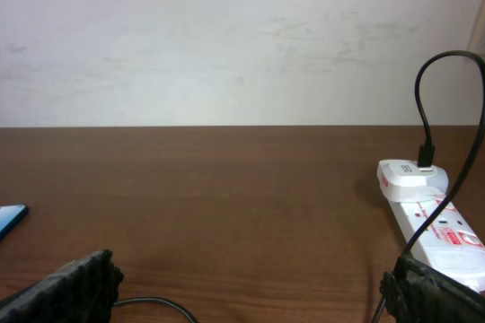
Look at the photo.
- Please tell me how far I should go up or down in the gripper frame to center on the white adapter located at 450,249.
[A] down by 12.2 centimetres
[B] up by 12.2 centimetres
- A
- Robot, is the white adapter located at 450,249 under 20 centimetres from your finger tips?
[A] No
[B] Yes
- A
